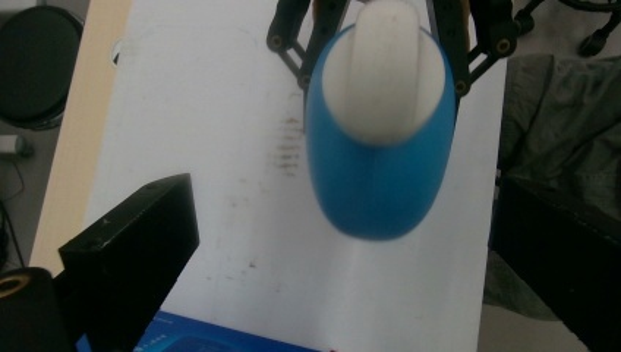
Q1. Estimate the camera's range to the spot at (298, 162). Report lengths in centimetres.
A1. 38.5 centimetres

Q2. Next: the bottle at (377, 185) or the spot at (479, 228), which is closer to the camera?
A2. the bottle at (377, 185)

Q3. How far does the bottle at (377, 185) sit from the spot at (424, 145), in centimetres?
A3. 2.0 centimetres

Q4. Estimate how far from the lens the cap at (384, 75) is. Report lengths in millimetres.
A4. 83 millimetres

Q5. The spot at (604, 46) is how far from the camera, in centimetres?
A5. 95.2 centimetres

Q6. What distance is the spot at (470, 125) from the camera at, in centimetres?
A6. 35.7 centimetres

